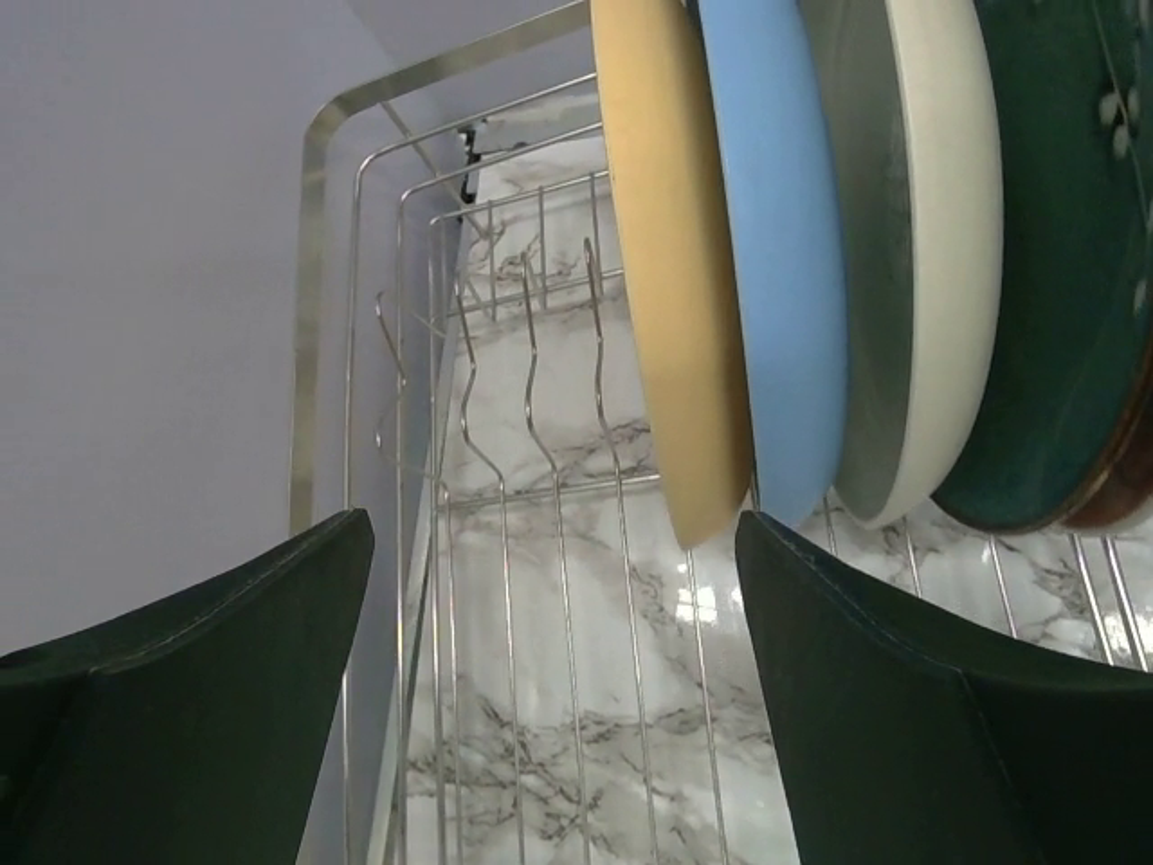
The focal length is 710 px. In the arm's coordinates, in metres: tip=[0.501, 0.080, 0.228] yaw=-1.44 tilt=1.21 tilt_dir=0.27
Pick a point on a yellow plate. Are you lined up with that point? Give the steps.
Yellow plate: at (651, 54)
Spot straight below the gripper: (715, 605)
Offset right in the picture ≈ 0.027 m, ignoring height (the point only appears left of the landing spot because of the viewpoint)
Offset up in the picture ≈ 0.108 m
Picture right, in the arm's axes = (cos(yaw), sin(yaw)) = (cos(-1.44), sin(-1.44)) = (0.130, -0.991)
Picture up, in the arm's axes = (-sin(yaw), cos(yaw)) = (0.991, 0.130)
Move = offset right × picture right + offset up × picture up = 0.027 × (0.130, -0.991) + 0.108 × (0.991, 0.130) = (0.111, -0.013) m
Target = tip + move = (0.501, 0.080) + (0.111, -0.013) = (0.612, 0.067) m
Length of the move = √(0.111² + (-0.013)²) = 0.112 m
Lined up (within 0.02 m)? 0.112 ≥ 0.02, so no
